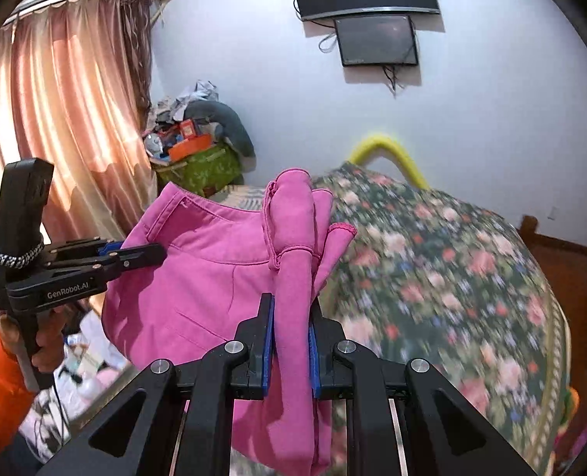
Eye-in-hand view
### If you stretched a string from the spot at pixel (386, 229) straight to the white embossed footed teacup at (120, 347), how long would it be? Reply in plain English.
I can't tell, because I don't see any white embossed footed teacup.

### Give me the range from the camera to the spot at pixel (140, 139). Reply in plain English.
Estimated at 1299 mm.

### Along the viewing direction, how far away is the spot at pixel (303, 441)? Reply in plain English.
Looks like 73 mm.

### Find a green bag. Give the pixel, then the depth in mm.
(200, 168), 1292 mm

### Locate the floral bed with one point.
(448, 277)

